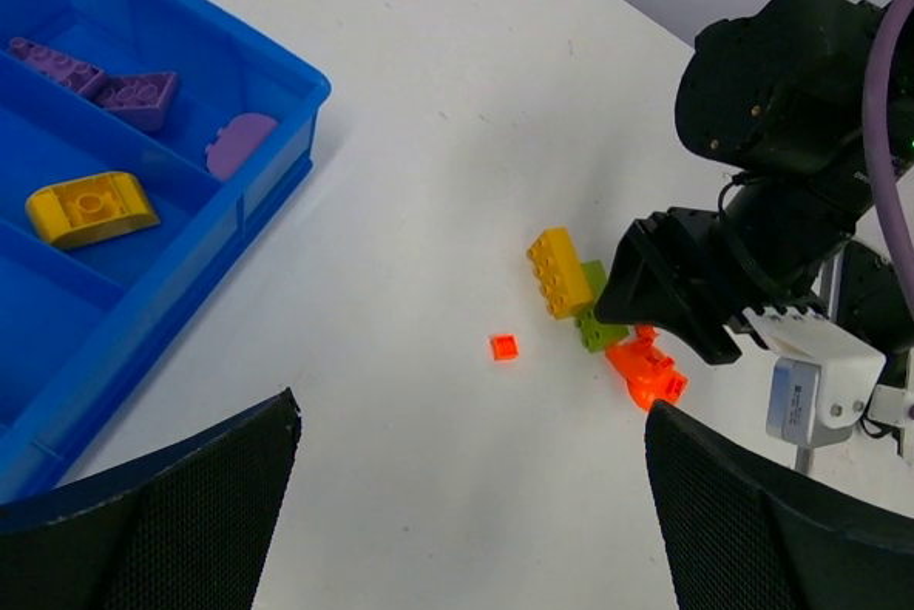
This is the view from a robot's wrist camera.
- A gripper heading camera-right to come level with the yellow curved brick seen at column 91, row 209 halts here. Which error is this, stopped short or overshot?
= overshot
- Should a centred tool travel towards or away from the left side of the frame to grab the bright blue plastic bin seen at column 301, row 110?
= towards
